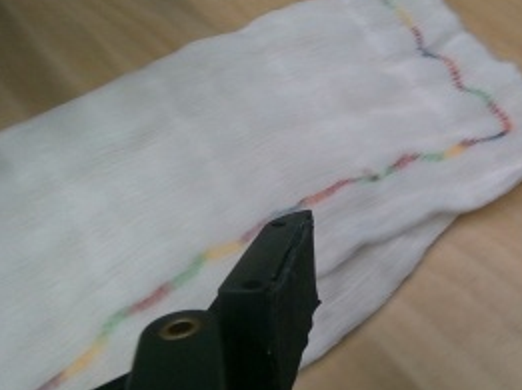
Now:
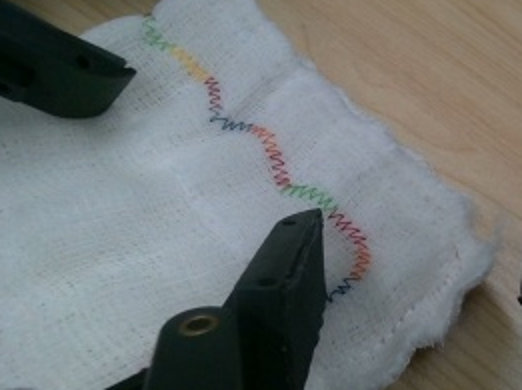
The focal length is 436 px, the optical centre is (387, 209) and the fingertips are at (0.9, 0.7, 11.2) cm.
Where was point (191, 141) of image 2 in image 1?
[407, 57]
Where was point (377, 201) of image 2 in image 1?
[514, 100]
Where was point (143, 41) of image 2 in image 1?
[380, 2]
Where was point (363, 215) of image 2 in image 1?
[507, 105]
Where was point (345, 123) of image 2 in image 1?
[492, 61]
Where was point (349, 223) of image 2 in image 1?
[499, 109]
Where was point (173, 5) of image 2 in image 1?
out of view
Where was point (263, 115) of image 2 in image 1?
[445, 51]
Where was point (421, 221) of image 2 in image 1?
out of view
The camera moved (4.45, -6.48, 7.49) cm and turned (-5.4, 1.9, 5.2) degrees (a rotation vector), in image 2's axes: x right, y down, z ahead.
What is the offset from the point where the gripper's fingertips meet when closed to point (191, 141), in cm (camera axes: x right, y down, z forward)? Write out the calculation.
Match in image 1: (407, 57)
Lens distortion: small
Corrected for the turn = (407, 57) rotated by (5.4, -1.9, -5.2) degrees = (377, 9)
Shift in x = 377 − 191 = 186 px
Pixels from centre = 377 − 387 = -10 px
Depth = (focal length × move right − pixels from centre × move ahead) ÷ shift = (436 × 4.45 − (-10) × 7.49) ÷ 186 = (1940.2 − (-74.9)) ÷ 186 = 2015.1 ÷ 186 = 10.8 cm
Right of the camera = (x − centre x) × depth ÷ focal length = (191 − 387) × 10.8 ÷ 436 = -4.9 cm
Down from the camera = (y − centre y) × depth ÷ focal length = (141 − 209) × 10.8 ÷ 436 = -1.7 cm
Offset = (right, down, depth) − fingertips = (-4.9, -1.7, 10.8) − (0.9, 0.7, 11.2) = (-5.8, -2.4, -0.4) cm
Between the fingers? no
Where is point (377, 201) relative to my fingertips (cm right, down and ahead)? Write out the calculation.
Match in image 1: (514, 100)
Lens distortion: small
Corrected for the turn = (514, 100) rotated by (5.4, -1.9, -5.2) degrees = (490, 46)
Shift in y = 46 − 201 = -155 px
Pixels from centre = 46 − 209 = -163 px
Depth = (focal length × move down − pixels from centre × move ahead) ÷ shift = (436 × (-6.48) − (-163) × 7.49) ÷ (-155) = (-2825.28 − (-1220.87)) ÷ (-155) = -1604.41 ÷ (-155) = 10.4 cm
Right of the camera = (x − centre x) × depth ÷ focal length = (377 − 387) × 10.4 ÷ 436 = -0.2 cm
Down from the camera = (y − centre y) × depth ÷ focal length = (201 − 209) × 10.4 ÷ 436 = -0.2 cm
Offset = (right, down, depth) − fingertips = (-0.2, -0.2, 10.4) − (0.9, 0.7, 11.2) = (-1.1, -0.9, -0.8) cm
Between the fingers? maybe
